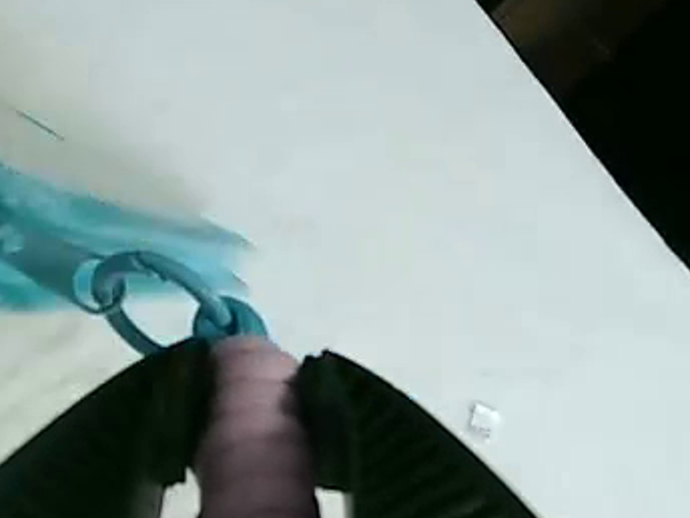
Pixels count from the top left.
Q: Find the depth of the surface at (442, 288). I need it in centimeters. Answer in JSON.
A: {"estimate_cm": 43.2}
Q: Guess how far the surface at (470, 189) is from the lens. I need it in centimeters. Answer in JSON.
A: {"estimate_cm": 46.1}
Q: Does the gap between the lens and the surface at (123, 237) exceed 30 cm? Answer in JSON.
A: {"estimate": true}
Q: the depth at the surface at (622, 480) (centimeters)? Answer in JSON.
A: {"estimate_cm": 43.3}
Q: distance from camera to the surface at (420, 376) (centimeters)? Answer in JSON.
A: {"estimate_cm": 40.8}
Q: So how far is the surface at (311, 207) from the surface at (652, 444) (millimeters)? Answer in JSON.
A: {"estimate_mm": 197}
